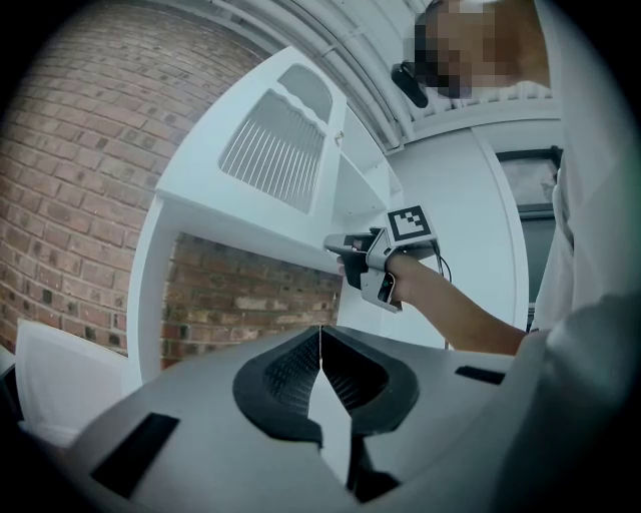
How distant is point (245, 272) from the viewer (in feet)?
1.630

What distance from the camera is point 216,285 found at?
1.389 feet

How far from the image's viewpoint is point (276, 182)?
0.244m

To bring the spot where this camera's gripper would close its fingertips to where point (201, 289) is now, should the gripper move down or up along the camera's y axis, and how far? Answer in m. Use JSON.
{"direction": "down", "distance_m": 0.054}

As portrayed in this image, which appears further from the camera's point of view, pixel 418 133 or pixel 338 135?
pixel 418 133

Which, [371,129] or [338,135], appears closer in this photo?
[338,135]

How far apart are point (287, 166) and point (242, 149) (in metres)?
0.088

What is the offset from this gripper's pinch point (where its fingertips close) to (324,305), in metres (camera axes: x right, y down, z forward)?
(0.018, 0.221, 0.673)

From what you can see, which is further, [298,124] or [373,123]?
[373,123]

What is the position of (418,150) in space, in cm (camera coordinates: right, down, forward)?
(100.9, -105.4, 120.6)

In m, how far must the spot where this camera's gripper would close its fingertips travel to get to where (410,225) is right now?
0.171

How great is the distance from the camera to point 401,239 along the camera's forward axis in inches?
7.46

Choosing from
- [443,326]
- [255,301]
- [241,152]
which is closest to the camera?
[443,326]

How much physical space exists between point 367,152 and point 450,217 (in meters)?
0.814

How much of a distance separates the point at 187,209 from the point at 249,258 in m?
0.353

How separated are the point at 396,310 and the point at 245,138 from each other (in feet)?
1.149

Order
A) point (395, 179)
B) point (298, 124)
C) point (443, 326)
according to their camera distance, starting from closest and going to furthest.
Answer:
point (443, 326) → point (298, 124) → point (395, 179)

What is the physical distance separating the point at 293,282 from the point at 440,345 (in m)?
0.990

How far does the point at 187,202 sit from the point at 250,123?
0.178 m

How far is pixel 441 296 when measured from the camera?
0.574 ft

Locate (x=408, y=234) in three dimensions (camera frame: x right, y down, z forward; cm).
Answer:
(12.1, -2.6, 18.8)

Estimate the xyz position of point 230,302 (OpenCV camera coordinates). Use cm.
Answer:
(-29.5, 16.2, 45.3)

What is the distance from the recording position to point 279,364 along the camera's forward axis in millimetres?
63

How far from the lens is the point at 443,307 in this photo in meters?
0.172

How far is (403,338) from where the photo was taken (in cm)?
88.3

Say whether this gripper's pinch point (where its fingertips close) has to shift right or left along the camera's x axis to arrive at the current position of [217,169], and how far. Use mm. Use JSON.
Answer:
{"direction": "left", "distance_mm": 145}

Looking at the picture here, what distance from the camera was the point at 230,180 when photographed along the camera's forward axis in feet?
0.596
